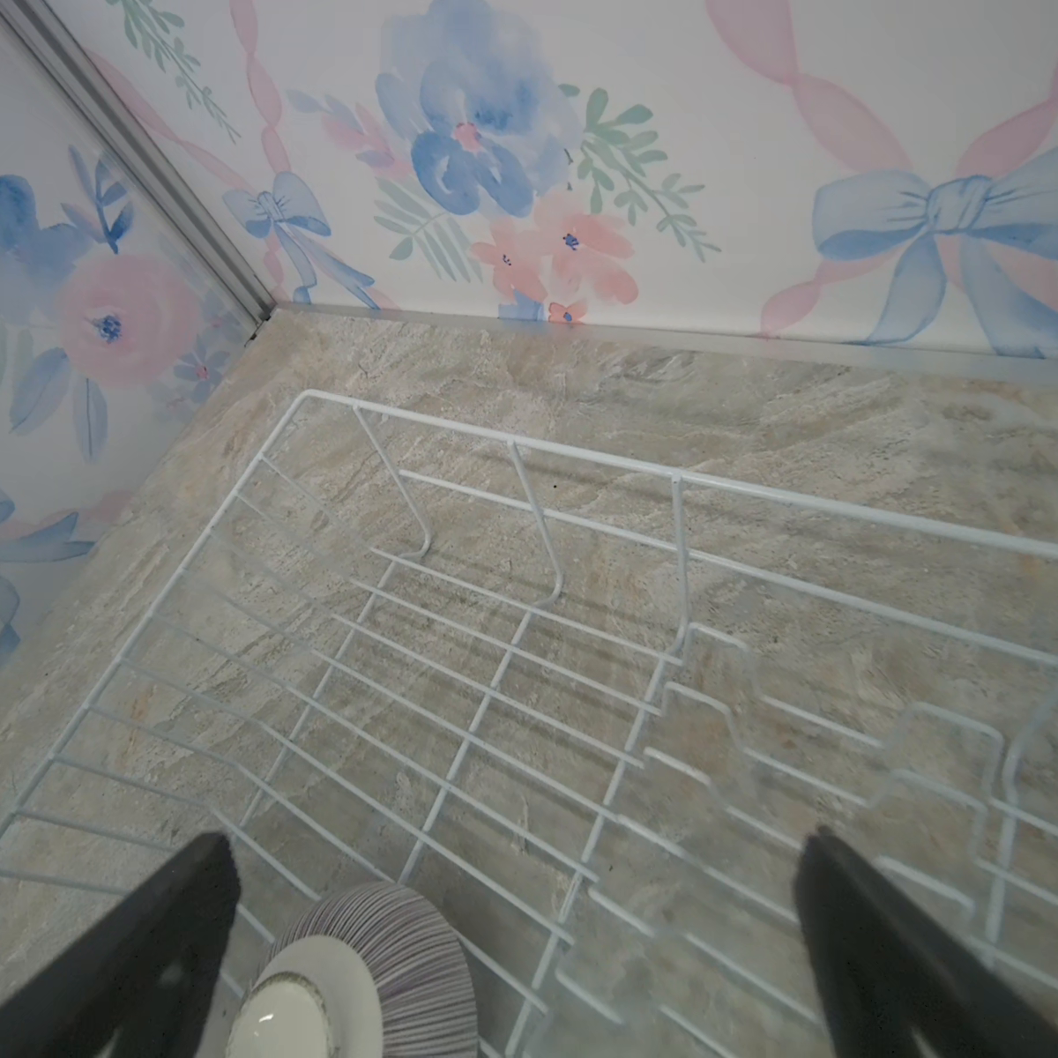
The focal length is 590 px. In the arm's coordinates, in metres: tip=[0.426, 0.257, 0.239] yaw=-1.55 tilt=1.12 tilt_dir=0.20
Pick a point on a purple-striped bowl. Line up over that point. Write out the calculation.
Purple-striped bowl: at (373, 972)
Where the gripper would land: (675, 940)
Error right in the image ≈ -0.113 m
Error up in the image ≈ -0.011 m
Image right, in the arm's axes = (cos(yaw), sin(yaw)) = (cos(-1.55), sin(-1.55)) = (0.021, -1.000)
Image up, in the arm's axes = (-sin(yaw), cos(yaw)) = (1.000, 0.021)
Move = error right · image right + error up · image up = -0.113 · (0.021, -1.000) + (-0.011) · (1.000, 0.021) = (-0.013, 0.113) m
Target = tip + move = (0.426, 0.257) + (-0.013, 0.113) = (0.413, 0.370) m
Distance to move = √((-0.013)² + 0.113²) = 0.114 m
Lined up to begin with (within 0.02 m)? 0.114 ≥ 0.02, so no
